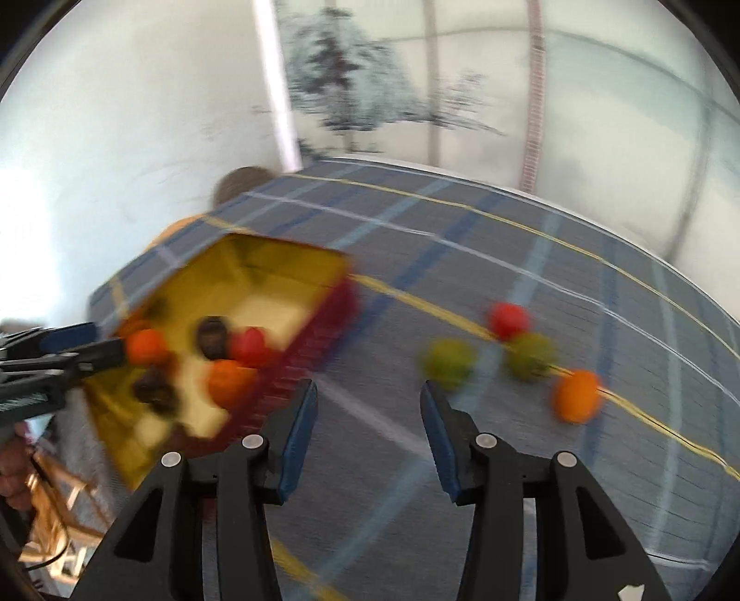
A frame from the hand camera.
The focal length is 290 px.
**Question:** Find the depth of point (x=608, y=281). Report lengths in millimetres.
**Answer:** 251 millimetres.

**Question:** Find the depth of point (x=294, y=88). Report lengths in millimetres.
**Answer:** 1202 millimetres.

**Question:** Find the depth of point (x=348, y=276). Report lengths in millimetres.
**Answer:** 216 millimetres.

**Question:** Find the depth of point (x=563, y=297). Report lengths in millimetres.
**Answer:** 240 millimetres.

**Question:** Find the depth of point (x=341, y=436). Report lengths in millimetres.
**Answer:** 172 millimetres.

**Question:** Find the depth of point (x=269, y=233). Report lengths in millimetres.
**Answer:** 374 millimetres.

